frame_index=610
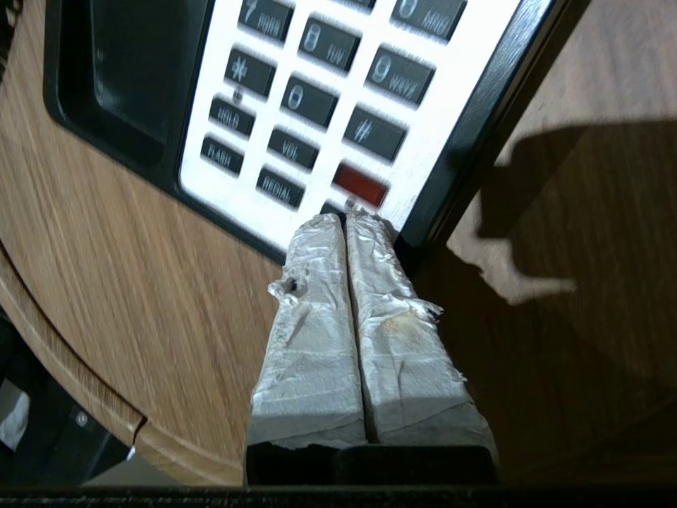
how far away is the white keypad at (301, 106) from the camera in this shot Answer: Around 125 mm.
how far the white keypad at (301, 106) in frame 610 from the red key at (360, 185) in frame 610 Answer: Best guess: 27 mm.
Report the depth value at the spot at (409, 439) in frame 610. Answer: 71 mm.
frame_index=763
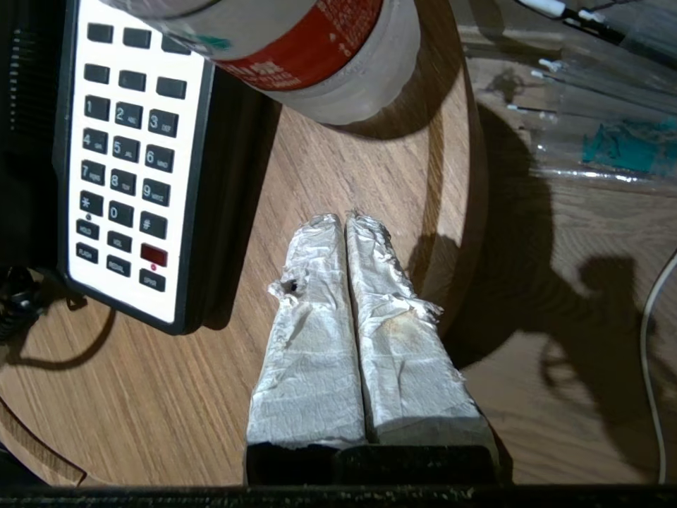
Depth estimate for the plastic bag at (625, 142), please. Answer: About 581 mm.
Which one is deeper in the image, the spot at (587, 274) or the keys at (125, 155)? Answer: The spot at (587, 274), by depth.
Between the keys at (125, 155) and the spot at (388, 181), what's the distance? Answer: Best guess: 121 mm.
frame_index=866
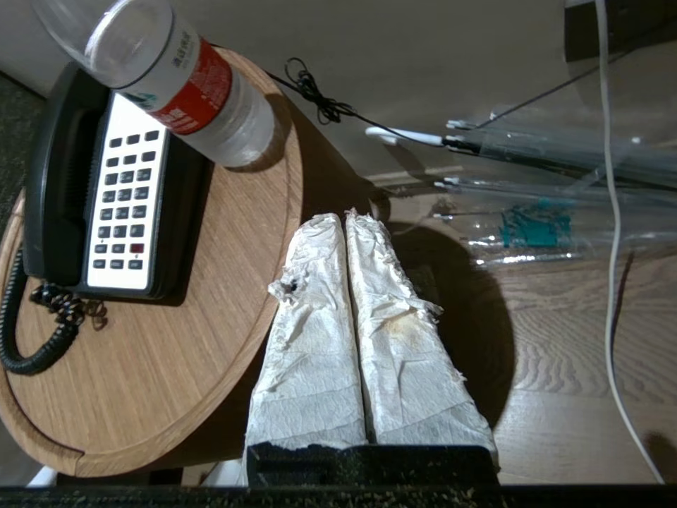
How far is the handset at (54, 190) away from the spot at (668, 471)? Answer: I get 858 mm.
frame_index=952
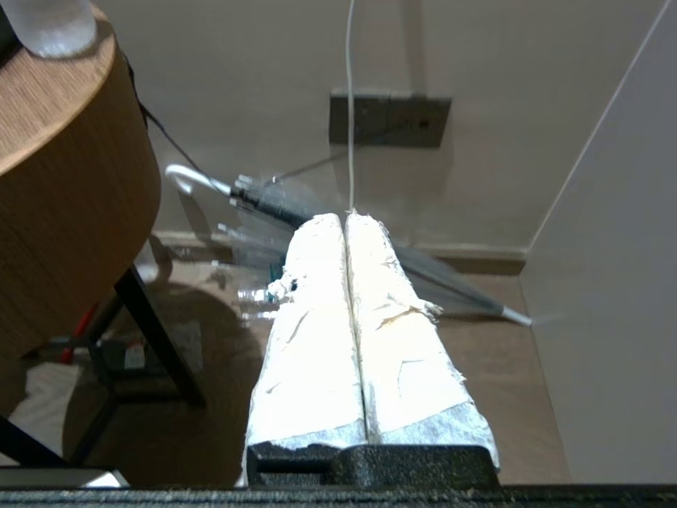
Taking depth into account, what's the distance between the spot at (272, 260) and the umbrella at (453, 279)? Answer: ~346 mm
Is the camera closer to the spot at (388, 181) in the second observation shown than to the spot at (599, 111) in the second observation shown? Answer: Yes.
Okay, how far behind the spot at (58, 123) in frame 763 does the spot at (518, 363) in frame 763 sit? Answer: Roughly 545 mm.
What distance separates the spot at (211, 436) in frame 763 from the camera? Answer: Its depth is about 244 mm.
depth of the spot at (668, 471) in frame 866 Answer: It's 679 mm away.
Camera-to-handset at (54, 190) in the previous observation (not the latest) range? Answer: Maybe 361 mm.
